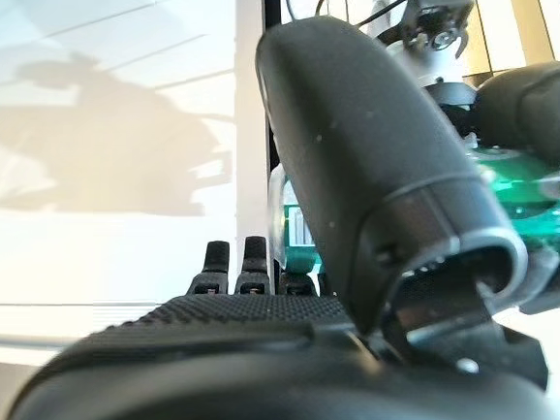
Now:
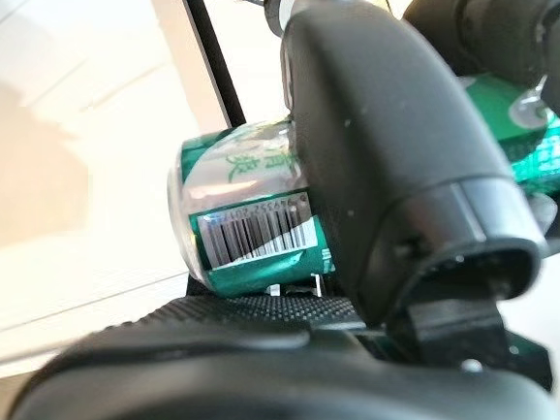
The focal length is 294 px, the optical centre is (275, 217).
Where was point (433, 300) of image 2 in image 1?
on the gripper
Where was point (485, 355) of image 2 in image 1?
on the gripper
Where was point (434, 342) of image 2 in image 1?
on the gripper
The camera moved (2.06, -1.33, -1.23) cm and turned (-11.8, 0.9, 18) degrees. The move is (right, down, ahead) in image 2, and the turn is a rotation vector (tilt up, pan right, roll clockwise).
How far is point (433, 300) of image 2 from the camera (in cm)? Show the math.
In image 1: it moves with the camera, so can't triangulate
Depth by eye: about 5.3 cm
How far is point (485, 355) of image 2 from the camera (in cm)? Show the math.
In image 1: it moves with the camera, so can't triangulate
Depth by eye: about 5.1 cm
